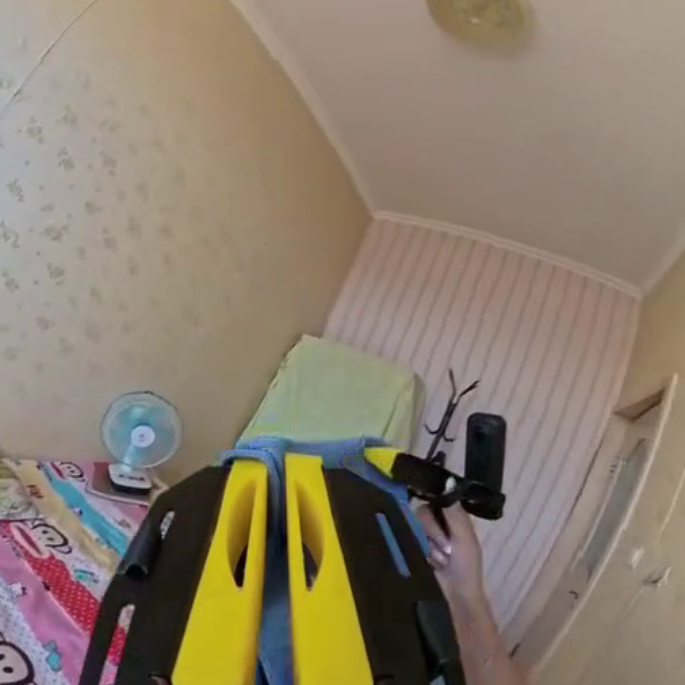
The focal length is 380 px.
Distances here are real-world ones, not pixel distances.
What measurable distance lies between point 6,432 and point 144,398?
58.3cm

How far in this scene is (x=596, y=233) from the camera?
2.168 m

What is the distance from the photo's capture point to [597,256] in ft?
7.644

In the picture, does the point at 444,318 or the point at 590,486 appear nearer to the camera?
the point at 590,486

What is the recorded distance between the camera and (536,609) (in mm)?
1804

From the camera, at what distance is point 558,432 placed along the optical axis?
221.5 cm

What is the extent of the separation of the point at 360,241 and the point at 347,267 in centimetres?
25.7

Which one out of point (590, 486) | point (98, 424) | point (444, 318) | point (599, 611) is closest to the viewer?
point (599, 611)

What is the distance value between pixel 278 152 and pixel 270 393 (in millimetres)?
1461

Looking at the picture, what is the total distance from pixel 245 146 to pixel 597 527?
270.2cm

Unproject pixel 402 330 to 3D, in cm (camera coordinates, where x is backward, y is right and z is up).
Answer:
(-270.3, 41.7, 8.9)

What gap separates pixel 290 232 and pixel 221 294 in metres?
0.619

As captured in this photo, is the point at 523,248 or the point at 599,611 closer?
the point at 599,611

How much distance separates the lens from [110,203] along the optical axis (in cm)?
131.3

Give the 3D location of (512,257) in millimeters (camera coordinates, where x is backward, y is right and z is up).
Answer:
(-2662, 1199, 651)

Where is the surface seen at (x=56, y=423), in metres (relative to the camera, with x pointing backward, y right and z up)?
(-1.266, -1.168, -0.257)

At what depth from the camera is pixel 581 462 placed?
2120 mm

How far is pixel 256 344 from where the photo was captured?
230.1 centimetres

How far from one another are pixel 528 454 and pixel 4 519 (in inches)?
104.00

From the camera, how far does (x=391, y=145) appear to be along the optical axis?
7.671 ft

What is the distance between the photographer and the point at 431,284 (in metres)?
2.761

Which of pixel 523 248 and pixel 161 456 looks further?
pixel 523 248

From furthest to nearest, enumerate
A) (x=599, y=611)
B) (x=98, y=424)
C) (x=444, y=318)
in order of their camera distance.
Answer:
1. (x=444, y=318)
2. (x=98, y=424)
3. (x=599, y=611)
